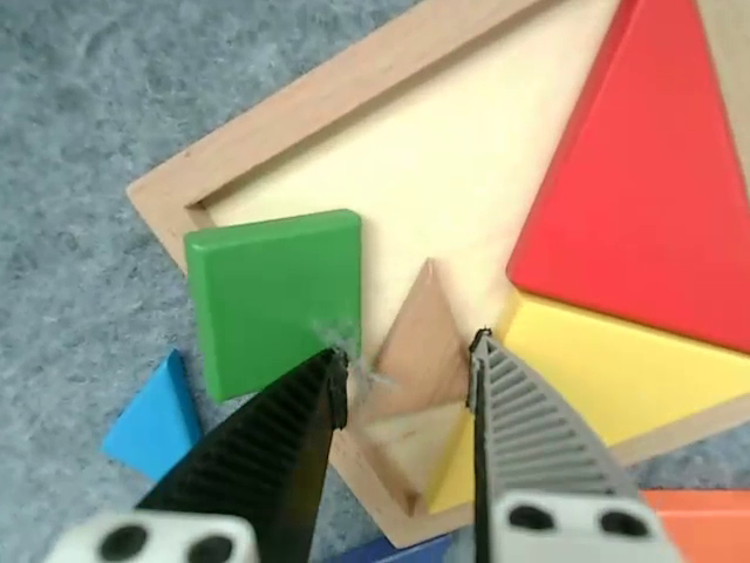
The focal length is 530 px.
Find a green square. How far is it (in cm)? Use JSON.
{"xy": [275, 299], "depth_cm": 11.0}
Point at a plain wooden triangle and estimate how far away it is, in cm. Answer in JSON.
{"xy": [418, 334], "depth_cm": 12.3}
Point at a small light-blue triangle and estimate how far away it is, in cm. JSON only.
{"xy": [154, 424], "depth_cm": 13.4}
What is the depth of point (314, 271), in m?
0.111
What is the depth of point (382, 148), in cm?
11.1
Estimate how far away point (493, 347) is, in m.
0.117
